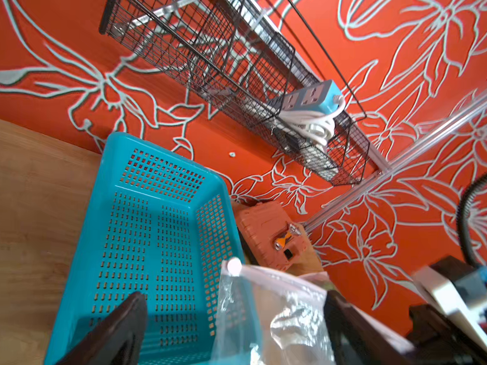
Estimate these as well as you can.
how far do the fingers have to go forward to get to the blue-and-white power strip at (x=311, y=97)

299 mm

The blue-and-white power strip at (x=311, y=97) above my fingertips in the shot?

yes

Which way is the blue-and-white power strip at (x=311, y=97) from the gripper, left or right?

right

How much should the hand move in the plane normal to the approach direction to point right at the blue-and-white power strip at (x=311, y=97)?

right by 125 mm, up by 48 mm

